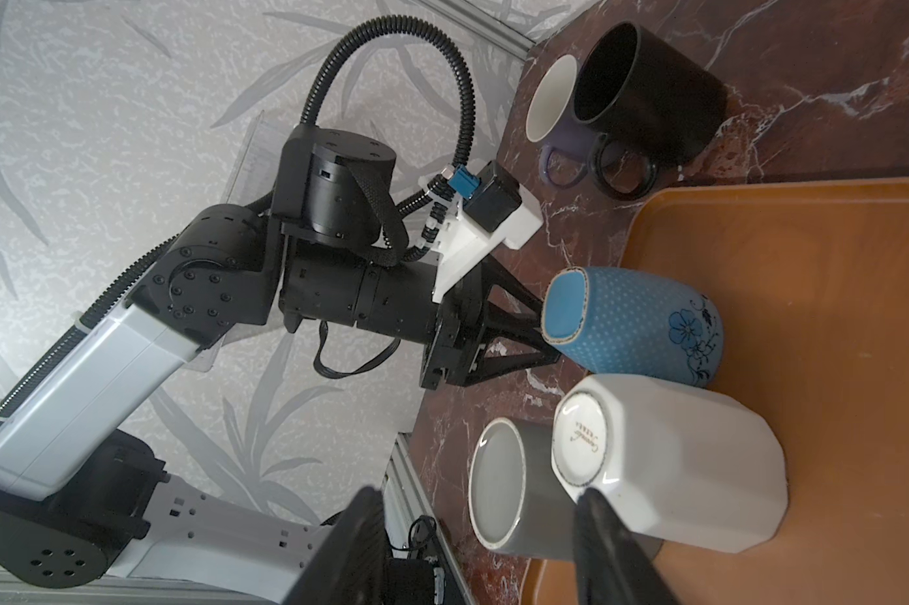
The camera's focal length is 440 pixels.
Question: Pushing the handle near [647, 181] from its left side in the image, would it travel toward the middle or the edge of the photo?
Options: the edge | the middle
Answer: the edge

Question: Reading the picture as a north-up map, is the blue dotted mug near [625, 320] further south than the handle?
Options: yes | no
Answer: yes

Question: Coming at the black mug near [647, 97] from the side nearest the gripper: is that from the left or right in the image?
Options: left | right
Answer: left

